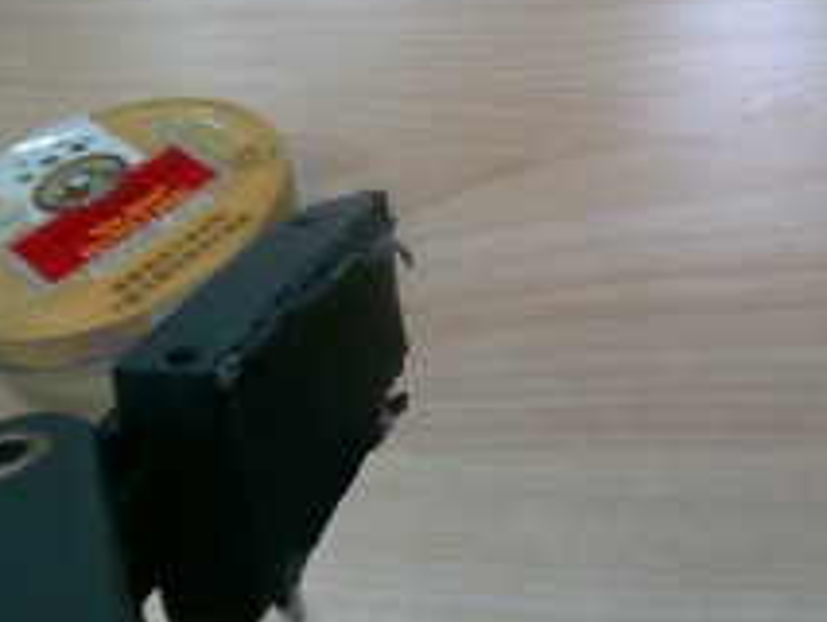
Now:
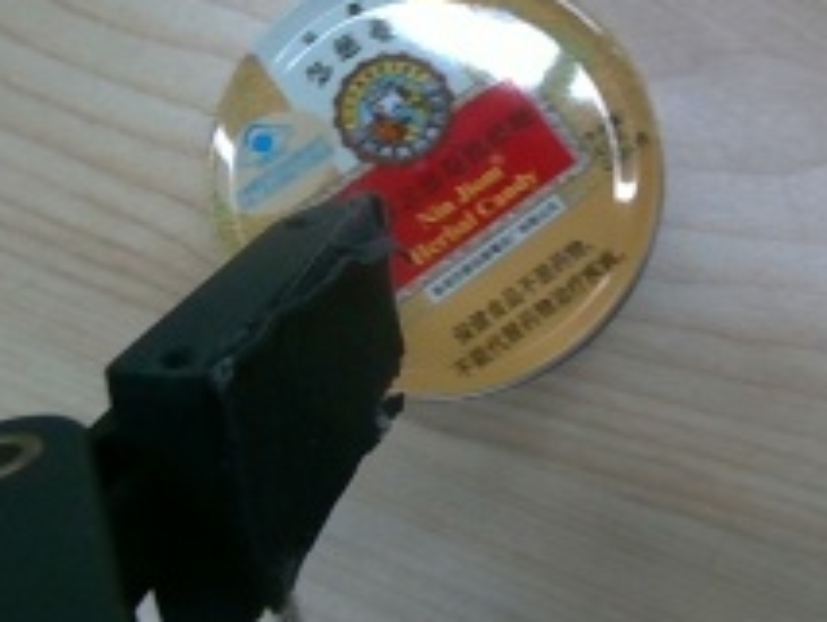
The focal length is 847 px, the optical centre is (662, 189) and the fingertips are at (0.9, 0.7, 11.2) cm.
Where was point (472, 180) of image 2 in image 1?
[137, 202]
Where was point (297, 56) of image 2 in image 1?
[8, 173]
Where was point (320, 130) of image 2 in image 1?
[20, 205]
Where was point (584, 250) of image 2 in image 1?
[225, 217]
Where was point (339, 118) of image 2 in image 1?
[37, 196]
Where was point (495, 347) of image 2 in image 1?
[146, 289]
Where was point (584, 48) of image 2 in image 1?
[229, 121]
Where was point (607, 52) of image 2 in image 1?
[245, 119]
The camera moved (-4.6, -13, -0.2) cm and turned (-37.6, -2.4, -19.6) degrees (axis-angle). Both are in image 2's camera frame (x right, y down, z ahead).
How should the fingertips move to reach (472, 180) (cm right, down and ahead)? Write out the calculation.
Match in image 1: (137, 202)
Lens distortion: small
Corrected for the turn = (137, 202) rotated by (37.6, 2.4, 19.6) degrees = (167, -681)
Disparity in y = -681 − 180 = -861 px
Pixels from centre = -681 − 189 = -870 px
Depth = (focal length × move down − pixels from centre × move ahead) / disparity = (847 × (-13) − (-870) × (-0.2)) / (-861) = (-11011 − 174) / (-861) = -11185 / (-861) = 13.0 cm
Right of the camera = (x − centre x) × depth / focal length = (472 − 662) × 13.0 / 847 = -2.9 cm
Down from the camera = (y − centre y) × depth / focal length = (180 − 189) × 13.0 / 847 = -0.1 cm
Offset = (right, down, depth) − fingertips = (-2.9, -0.1, 13.0) − (0.9, 0.7, 11.2) = (-3.8, -0.8, 1.8) cm
Would closing now pinch that exact spot? no
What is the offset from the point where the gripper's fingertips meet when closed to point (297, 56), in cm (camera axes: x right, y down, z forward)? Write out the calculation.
Match in image 1: (8, 173)
Lens distortion: small
Corrected for the turn = (8, 173) rotated by (37.6, 2.4, 19.6) degrees = (-9, -805)
Disparity in y = -805 − 56 = -861 px
Pixels from centre = -805 − 189 = -994 px
Depth = (focal length × move down − pixels from centre × move ahead) / disparity = (847 × (-13) − (-994) × (-0.2)) / (-861) = (-11011 − 198.8) / (-861) = -11209.8 / (-861) = 13.0 cm
Right of the camera = (x − centre x) × depth / focal length = (297 − 662) × 13.0 / 847 = -5.6 cm
Down from the camera = (y − centre y) × depth / focal length = (56 − 189) × 13.0 / 847 = -2.0 cm
Offset = (right, down, depth) − fingertips = (-5.6, -2.0, 13.0) − (0.9, 0.7, 11.2) = (-6.5, -2.7, 1.8) cm
Would closing now pinch that exact spot? no
